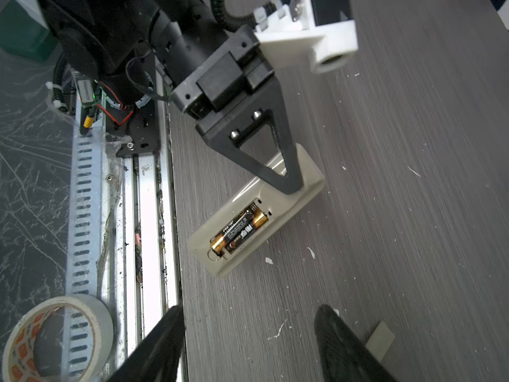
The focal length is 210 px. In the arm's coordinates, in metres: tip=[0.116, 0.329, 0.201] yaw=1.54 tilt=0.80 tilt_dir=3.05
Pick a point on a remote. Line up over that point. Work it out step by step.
Remote: at (282, 202)
Going straight down, the gripper lands at: (240, 286)
Error right in the image ≈ 0.034 m
Error up in the image ≈ 0.072 m
Image right, in the arm's axes = (cos(yaw), sin(yaw)) = (cos(1.54), sin(1.54)) = (0.031, 1.000)
Image up, in the arm's axes = (-sin(yaw), cos(yaw)) = (-1.000, 0.031)
Move = error right × image right + error up × image up = 0.034 × (0.031, 1.000) + 0.072 × (-1.000, 0.031) = (-0.071, 0.036) m
Target = tip + move = (0.116, 0.329) + (-0.071, 0.036) = (0.045, 0.365) m
Length of the move = √((-0.071)² + 0.036²) = 0.080 m
Lined up to begin with (within 0.02 m)? 0.080 ≥ 0.02, so no
